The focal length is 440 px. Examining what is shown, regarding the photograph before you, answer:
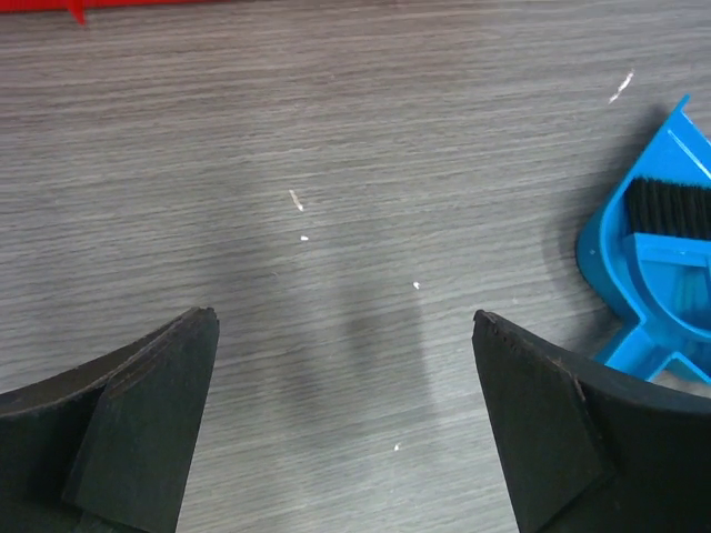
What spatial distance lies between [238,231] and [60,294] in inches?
2.99

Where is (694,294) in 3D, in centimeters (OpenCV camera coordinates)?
(17.0, 1.3, 21.6)

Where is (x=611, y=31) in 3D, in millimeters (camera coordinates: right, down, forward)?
(139, -130, 236)

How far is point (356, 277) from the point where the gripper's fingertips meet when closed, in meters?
0.05

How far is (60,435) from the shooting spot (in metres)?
0.07

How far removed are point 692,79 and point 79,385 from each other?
0.31 metres

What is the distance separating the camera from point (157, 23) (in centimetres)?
19.7

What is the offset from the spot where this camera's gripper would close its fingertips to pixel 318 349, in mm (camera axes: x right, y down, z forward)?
(-13, 17, 42)

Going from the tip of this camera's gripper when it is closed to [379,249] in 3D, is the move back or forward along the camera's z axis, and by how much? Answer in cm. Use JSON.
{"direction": "forward", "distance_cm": 5.1}

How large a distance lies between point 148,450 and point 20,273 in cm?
12.6

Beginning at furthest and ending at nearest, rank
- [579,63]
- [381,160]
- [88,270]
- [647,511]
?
[579,63]
[381,160]
[88,270]
[647,511]

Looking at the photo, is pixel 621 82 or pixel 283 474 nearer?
pixel 283 474

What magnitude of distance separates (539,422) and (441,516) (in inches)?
4.61

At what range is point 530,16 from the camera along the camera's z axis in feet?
0.75

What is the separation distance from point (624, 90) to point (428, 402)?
196mm

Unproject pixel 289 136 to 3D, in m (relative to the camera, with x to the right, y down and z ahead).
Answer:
(-0.031, -0.061, 0.200)

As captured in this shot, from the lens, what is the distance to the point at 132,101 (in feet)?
0.63

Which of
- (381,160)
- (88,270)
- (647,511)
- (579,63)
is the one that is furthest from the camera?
(579,63)

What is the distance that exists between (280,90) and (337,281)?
0.09 metres

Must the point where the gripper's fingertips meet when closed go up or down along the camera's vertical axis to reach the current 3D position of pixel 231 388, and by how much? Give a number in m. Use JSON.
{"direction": "down", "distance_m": 0.032}

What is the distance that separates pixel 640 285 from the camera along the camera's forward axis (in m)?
0.20

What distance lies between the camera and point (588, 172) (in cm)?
22.3

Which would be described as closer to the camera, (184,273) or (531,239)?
(184,273)

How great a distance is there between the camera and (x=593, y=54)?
23.2 centimetres

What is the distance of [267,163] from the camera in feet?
0.65

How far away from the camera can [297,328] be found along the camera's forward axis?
19.1 cm

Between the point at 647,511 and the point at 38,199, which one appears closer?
the point at 647,511
